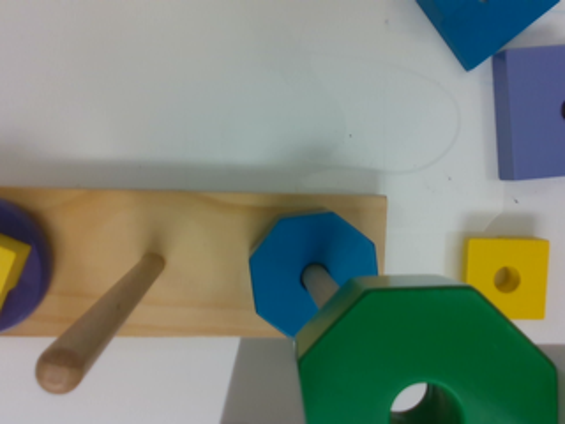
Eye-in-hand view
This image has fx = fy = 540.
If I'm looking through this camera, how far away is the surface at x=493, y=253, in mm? About 334 millimetres
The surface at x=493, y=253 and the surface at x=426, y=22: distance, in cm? About 15 centimetres
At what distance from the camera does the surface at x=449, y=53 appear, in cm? About 34 centimetres
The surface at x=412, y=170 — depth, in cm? About 34 centimetres
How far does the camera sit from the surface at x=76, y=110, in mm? About 327 millimetres
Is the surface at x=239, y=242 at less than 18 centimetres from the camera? No
